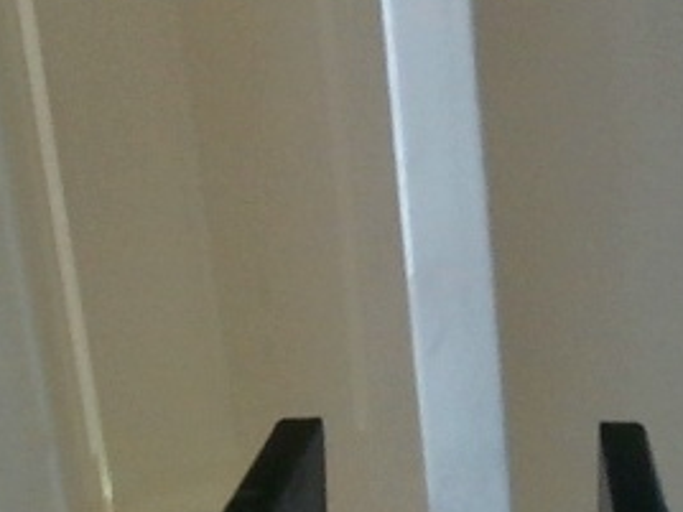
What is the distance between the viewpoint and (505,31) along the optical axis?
0.840 feet

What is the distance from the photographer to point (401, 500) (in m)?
0.158

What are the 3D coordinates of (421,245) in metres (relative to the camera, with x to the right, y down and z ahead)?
(0.011, -0.001, 0.130)

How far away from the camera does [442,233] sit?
0.130m

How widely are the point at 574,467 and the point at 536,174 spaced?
0.079m

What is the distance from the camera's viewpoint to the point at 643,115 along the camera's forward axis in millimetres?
200

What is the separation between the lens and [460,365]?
135 mm

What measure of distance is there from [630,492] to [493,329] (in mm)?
30

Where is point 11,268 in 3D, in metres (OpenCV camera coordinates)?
(-0.056, 0.001, 0.186)

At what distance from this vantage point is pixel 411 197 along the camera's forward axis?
0.128 meters

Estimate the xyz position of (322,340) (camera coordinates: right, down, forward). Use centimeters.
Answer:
(-0.3, 1.7, 21.4)

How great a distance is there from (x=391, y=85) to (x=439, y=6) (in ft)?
0.039

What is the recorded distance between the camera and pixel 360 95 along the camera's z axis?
14.2 centimetres

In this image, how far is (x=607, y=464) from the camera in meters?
0.146

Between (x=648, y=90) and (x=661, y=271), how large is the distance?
40 millimetres

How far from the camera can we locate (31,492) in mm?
164
